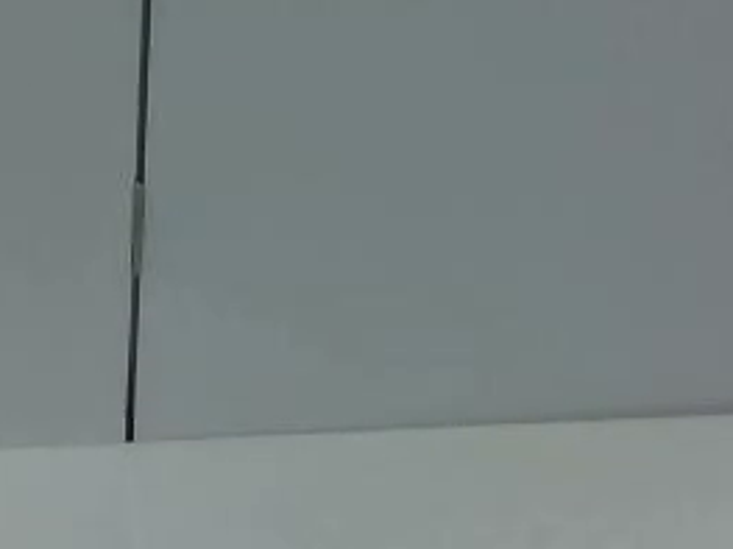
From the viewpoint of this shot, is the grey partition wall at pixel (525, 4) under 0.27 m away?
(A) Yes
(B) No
B
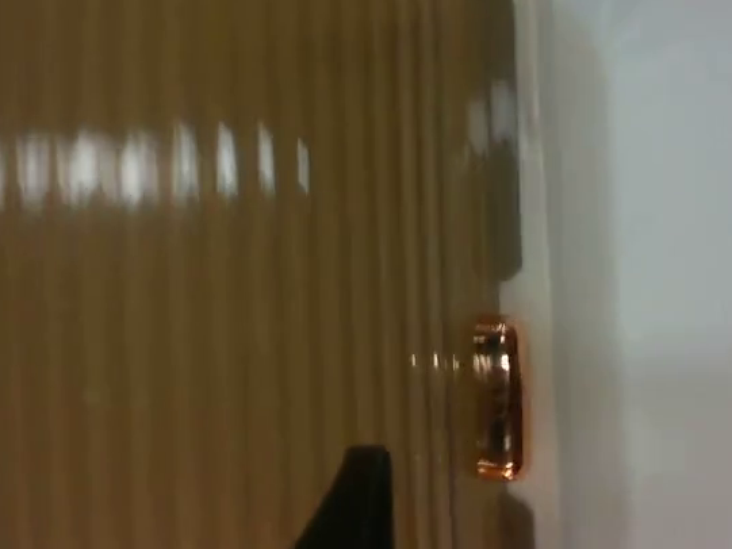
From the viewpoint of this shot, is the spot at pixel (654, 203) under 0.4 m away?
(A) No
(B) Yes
B
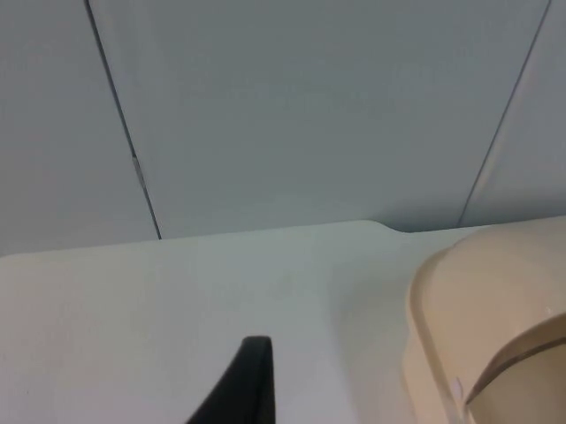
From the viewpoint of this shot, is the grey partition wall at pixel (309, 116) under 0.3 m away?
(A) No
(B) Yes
A
